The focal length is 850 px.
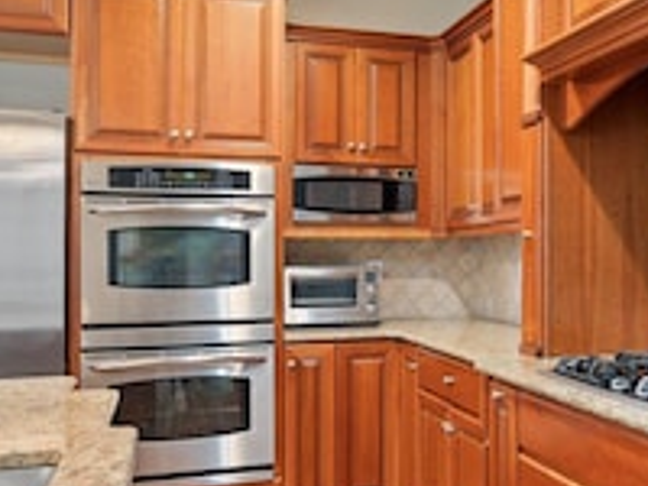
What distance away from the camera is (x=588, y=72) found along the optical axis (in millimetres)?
2522

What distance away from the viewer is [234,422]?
12.5 ft

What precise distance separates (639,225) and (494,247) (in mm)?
1524

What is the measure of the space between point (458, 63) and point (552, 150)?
157 cm

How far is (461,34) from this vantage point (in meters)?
4.01

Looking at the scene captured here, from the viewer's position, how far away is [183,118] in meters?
3.87

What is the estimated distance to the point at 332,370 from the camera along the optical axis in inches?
152

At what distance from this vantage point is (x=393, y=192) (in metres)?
4.22

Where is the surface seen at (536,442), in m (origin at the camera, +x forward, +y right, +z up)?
(2.23, 0.59, -0.55)

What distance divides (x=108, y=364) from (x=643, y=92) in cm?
237

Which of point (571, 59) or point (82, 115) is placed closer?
point (571, 59)

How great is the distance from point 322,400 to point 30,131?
161cm

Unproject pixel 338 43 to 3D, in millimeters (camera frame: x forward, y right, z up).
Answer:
(4277, 114, 968)

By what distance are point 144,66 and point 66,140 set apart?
0.45 m

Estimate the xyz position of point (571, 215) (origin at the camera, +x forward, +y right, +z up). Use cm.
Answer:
(265, 81, 9)

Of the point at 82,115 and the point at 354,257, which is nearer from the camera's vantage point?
the point at 82,115

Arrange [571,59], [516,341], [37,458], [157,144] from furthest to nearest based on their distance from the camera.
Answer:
[157,144], [516,341], [571,59], [37,458]

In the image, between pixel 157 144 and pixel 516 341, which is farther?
pixel 157 144

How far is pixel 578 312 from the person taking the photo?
2648 millimetres

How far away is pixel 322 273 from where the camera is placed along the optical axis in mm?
4068

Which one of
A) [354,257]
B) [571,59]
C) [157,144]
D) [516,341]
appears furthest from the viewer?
[354,257]

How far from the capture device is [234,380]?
12.5ft

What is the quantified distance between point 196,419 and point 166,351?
32cm
